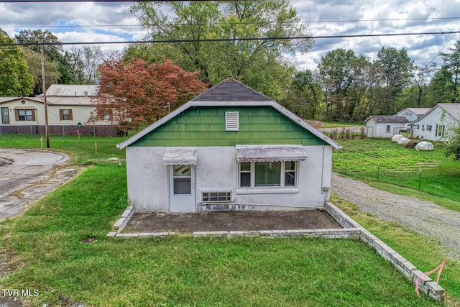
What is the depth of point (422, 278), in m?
5.51
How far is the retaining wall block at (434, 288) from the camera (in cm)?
518.4
